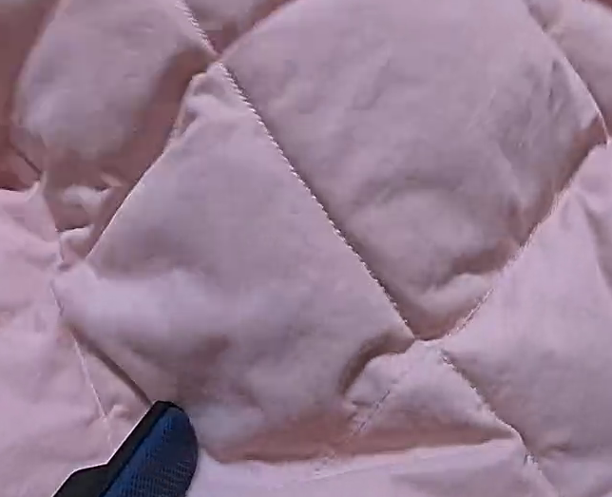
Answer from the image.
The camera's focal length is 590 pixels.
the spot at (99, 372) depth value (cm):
13.1
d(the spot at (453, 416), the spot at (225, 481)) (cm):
5.0
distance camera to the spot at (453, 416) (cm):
10.9
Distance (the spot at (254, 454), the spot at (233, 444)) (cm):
0.5
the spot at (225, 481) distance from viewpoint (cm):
11.7
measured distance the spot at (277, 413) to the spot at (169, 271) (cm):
3.8
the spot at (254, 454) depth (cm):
12.0
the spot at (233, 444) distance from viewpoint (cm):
12.1
